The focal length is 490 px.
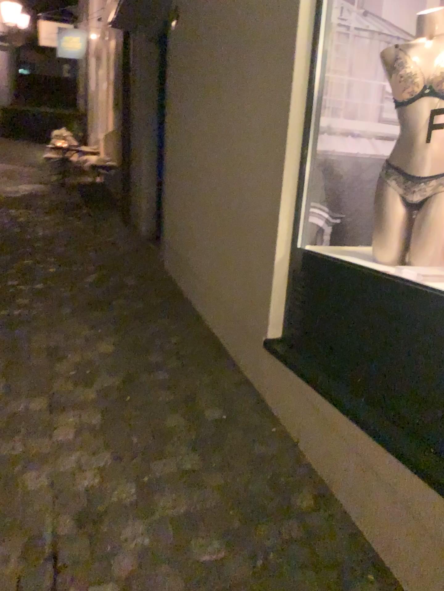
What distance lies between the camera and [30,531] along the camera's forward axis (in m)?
1.61

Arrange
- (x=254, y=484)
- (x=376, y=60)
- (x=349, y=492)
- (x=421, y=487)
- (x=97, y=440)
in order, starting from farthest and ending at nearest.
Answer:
(x=376, y=60) > (x=97, y=440) > (x=254, y=484) > (x=349, y=492) > (x=421, y=487)

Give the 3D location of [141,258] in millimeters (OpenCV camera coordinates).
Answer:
(-772, -294, 4758)

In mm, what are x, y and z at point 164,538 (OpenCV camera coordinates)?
(-186, 814, 1611)

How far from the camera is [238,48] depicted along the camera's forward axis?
2.69m

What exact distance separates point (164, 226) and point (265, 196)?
7.46ft

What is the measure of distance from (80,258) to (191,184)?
1614 millimetres

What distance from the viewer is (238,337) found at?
8.87ft

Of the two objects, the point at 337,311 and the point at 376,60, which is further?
the point at 376,60

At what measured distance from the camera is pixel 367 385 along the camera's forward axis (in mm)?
1727

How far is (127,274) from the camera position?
427cm

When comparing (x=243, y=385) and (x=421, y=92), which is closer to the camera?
(x=421, y=92)

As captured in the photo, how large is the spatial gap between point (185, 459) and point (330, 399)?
0.64m

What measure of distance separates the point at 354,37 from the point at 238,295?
1356 mm

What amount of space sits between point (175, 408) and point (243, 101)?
163 cm

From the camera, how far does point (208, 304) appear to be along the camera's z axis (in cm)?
319

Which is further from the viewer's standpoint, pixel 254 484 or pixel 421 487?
pixel 254 484

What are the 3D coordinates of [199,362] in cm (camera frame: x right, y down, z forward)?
(-13, 42, 284)

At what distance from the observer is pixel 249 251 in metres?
2.53

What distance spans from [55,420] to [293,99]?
1.77 m

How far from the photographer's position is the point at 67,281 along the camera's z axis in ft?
13.1

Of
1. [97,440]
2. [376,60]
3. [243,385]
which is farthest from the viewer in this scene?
[243,385]

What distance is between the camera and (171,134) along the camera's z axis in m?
4.10
